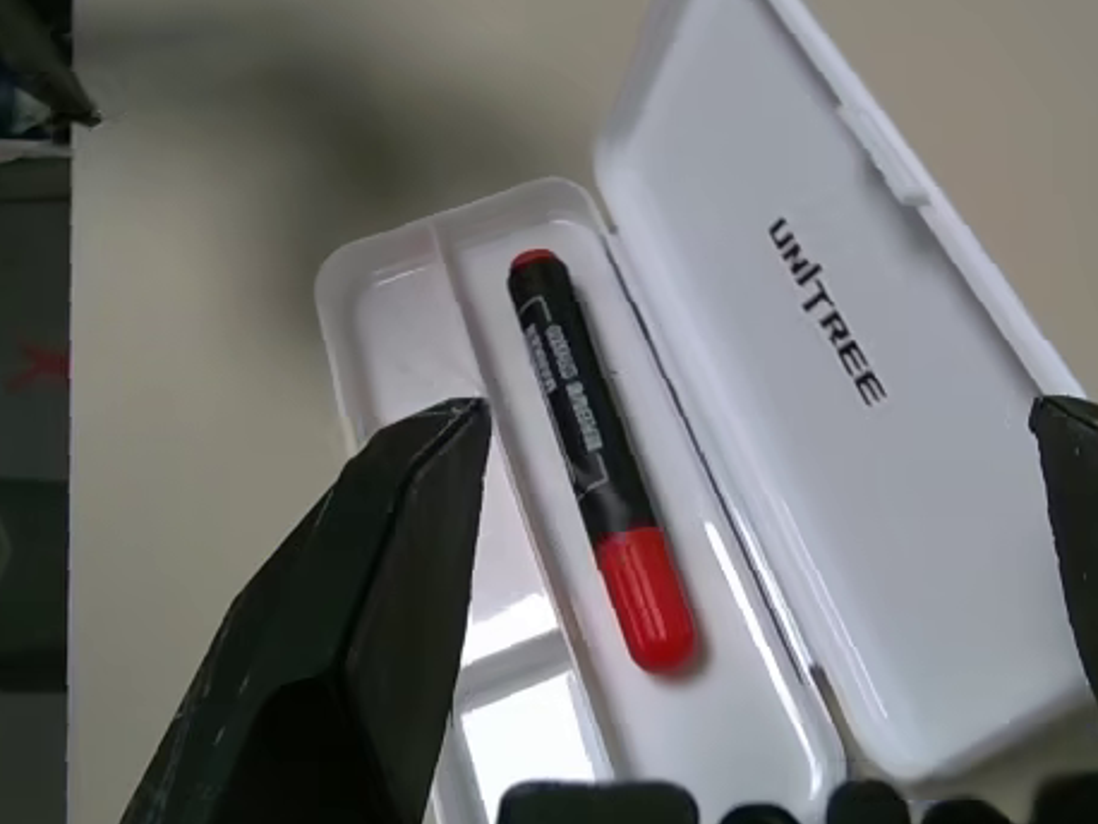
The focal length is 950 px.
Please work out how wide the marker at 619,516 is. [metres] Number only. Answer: 0.017
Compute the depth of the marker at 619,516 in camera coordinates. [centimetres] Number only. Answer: 22.9
